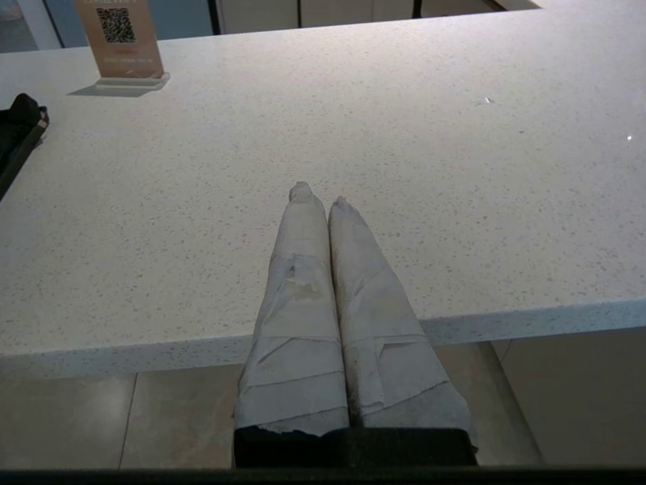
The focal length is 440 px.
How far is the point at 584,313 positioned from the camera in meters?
0.340

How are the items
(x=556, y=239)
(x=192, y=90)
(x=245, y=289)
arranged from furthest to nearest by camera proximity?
(x=192, y=90) > (x=556, y=239) > (x=245, y=289)

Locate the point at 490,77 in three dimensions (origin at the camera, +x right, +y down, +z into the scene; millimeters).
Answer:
(215, -213, 587)

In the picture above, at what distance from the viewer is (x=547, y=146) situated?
0.473 m

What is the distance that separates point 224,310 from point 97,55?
471 mm

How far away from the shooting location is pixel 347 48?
0.662 metres

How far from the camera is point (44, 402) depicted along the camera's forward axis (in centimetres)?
114.5

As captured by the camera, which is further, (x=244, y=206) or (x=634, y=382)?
(x=634, y=382)

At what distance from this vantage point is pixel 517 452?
108.9 centimetres

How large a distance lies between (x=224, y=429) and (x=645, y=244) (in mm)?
1012

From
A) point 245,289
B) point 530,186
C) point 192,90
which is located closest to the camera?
point 245,289

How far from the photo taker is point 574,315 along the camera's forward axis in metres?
0.339

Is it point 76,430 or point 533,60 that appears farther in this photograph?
point 76,430

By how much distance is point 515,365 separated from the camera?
43.75 inches

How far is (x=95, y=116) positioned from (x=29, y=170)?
118 mm

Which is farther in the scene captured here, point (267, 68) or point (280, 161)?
point (267, 68)

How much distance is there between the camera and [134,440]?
107.8 cm

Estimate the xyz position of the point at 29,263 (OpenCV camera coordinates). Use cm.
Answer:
(-24.8, 1.8, 35.2)

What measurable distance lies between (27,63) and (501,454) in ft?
4.187

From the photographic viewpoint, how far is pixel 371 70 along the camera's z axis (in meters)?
0.607

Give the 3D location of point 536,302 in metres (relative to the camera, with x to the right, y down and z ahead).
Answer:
(0.156, 0.044, 0.334)

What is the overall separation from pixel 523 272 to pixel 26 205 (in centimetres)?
45.1

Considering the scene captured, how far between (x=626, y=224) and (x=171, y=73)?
0.569 metres
